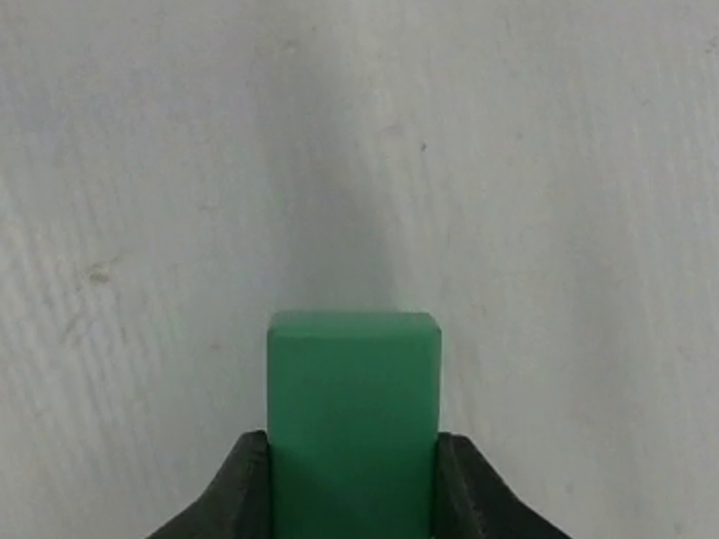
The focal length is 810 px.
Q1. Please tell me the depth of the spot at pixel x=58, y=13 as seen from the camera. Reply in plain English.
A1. From the viewpoint of this photo, the spot at pixel x=58, y=13 is 15.8 centimeters away.

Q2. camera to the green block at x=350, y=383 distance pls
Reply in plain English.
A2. Relative to the camera, the green block at x=350, y=383 sits at a depth of 13.1 centimeters.

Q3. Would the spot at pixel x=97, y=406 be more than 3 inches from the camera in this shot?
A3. Yes.

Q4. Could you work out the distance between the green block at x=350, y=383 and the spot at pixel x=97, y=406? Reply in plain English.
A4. The Euclidean distance from the green block at x=350, y=383 to the spot at pixel x=97, y=406 measures 6.6 centimeters.

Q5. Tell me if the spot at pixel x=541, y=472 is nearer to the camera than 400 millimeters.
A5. Yes.

